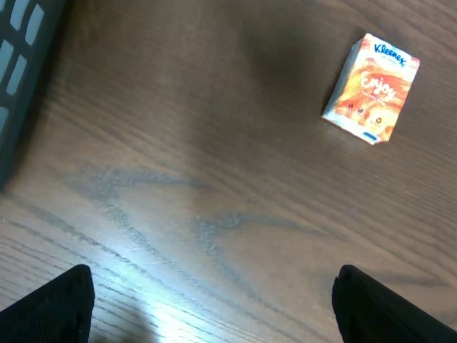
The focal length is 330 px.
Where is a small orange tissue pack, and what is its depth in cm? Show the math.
Position in the image: (366, 102)
Edge pixels: (353, 133), (391, 45)
Span in pixels = sqrt((391 - 353)^2 + (133 - 45)^2) = 96 px
Actual span ≈ 7.5 cm
Depth = focal length * actual span / span in pixels = 330 * 7.5 / 96 = 25.8 cm
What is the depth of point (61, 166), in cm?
25.9
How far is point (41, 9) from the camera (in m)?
0.216
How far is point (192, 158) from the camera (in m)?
0.266
